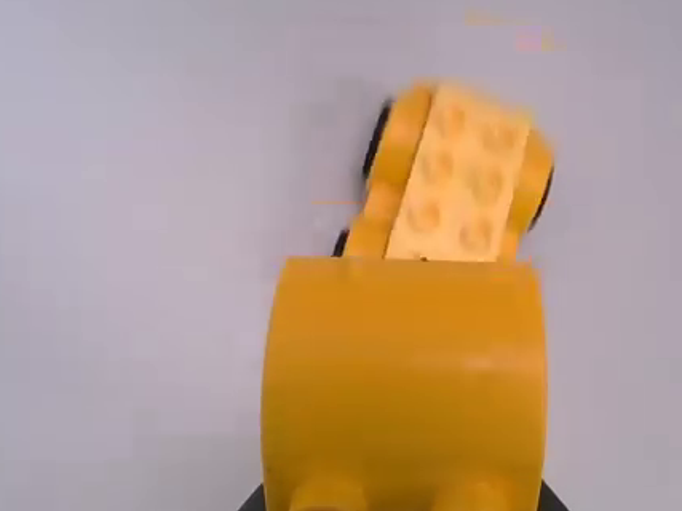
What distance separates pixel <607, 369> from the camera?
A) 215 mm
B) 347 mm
A) 215 mm

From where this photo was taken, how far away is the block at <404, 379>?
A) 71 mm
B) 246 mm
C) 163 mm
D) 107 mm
A) 71 mm

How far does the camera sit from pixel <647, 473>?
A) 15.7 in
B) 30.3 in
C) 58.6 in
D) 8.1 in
D) 8.1 in

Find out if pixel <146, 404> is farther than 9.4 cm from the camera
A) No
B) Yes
B) Yes

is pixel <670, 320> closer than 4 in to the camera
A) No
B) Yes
A) No

